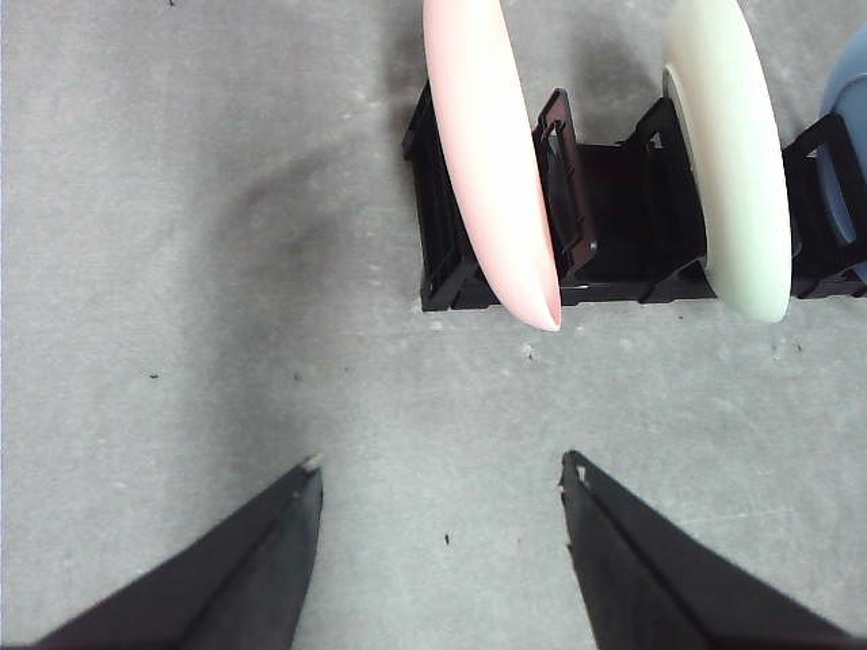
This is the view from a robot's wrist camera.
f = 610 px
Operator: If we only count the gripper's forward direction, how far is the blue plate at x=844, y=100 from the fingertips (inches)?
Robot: 13.2
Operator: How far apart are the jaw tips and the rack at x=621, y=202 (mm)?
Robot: 354
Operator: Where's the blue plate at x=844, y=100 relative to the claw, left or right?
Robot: right
